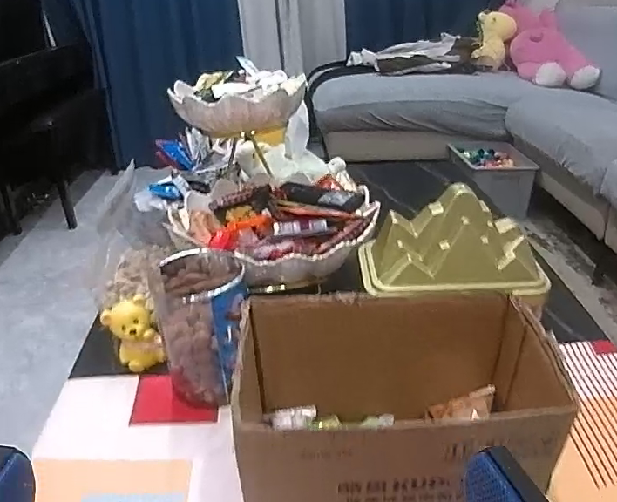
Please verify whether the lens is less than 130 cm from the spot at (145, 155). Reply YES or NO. NO.
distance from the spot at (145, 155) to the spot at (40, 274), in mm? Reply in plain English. The distance from the spot at (145, 155) to the spot at (40, 274) is 1193 mm.
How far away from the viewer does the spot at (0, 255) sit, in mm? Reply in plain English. From the lens, the spot at (0, 255) is about 1908 mm away.
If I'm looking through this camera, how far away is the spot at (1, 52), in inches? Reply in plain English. The spot at (1, 52) has a depth from the camera of 84.2 in.
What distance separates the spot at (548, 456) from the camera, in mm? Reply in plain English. The z-distance from the camera to the spot at (548, 456) is 339 mm.
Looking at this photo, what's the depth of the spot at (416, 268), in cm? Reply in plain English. In this image, the depth of the spot at (416, 268) is roughly 55.0 cm.
